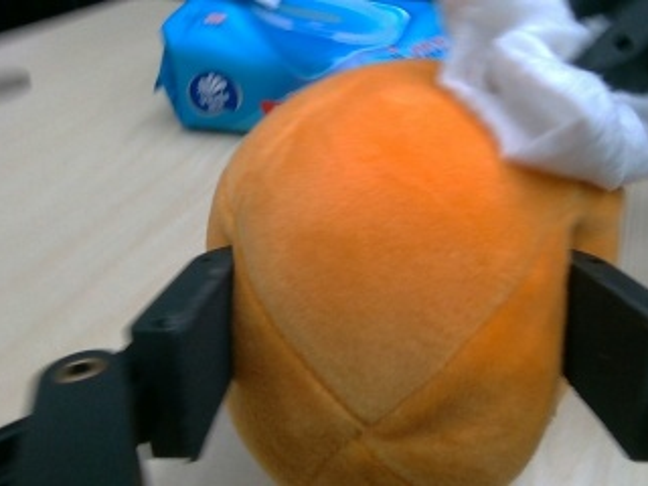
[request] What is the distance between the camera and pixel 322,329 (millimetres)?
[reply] That's 74 millimetres.
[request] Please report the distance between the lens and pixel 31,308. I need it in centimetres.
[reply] Roughly 20.8 centimetres.
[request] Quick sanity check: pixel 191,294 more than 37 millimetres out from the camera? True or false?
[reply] true
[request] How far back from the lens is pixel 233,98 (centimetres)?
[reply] The depth is 28.5 centimetres.
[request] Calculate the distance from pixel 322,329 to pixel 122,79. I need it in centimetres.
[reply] It comes to 37.5 centimetres.
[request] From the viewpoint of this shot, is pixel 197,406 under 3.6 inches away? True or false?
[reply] true
